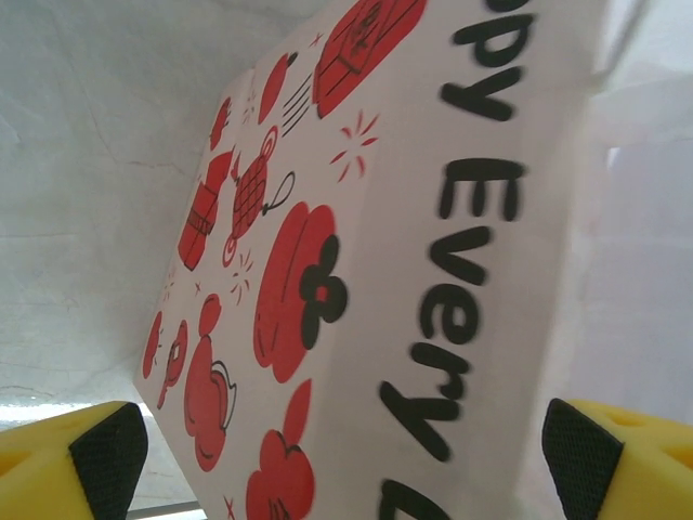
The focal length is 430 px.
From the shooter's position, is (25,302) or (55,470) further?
(25,302)

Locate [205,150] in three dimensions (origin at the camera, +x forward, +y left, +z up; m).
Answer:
(0.288, 0.092, 0.076)

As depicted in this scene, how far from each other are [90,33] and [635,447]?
313 millimetres

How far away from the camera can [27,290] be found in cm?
24.3

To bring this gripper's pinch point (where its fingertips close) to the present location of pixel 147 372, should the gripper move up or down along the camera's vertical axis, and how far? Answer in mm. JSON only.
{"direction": "down", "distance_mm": 33}

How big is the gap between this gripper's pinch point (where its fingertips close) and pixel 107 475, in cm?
4.7

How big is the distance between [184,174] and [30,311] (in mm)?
123

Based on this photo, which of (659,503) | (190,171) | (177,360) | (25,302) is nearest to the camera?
(659,503)

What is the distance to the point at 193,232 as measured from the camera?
0.826 feet

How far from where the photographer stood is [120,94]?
260 mm

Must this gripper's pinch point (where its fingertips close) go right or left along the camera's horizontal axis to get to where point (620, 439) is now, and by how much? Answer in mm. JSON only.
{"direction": "right", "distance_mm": 46}

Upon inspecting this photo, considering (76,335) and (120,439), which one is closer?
(120,439)

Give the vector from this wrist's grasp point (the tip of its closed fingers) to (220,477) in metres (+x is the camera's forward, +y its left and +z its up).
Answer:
(0.053, 0.042, -0.039)

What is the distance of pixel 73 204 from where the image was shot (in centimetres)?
25.1

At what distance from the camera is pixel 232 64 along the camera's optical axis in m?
0.30

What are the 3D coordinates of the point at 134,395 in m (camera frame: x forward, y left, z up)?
(0.282, 0.137, -0.090)

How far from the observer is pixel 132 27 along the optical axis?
0.855 feet

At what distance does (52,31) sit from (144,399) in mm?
216

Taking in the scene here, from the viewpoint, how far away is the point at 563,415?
8.5 centimetres

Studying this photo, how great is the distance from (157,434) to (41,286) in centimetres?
12.5

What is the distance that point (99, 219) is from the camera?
0.853 feet

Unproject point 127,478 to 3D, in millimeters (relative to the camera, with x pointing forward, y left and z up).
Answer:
(86, 44, -44)

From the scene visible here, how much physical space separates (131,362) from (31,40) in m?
0.20

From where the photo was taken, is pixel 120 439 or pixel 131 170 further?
pixel 131 170

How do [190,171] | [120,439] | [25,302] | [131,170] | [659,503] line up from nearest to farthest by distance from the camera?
[659,503], [120,439], [25,302], [131,170], [190,171]

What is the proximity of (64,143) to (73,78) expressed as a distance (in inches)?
1.51

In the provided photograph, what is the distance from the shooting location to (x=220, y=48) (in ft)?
0.96
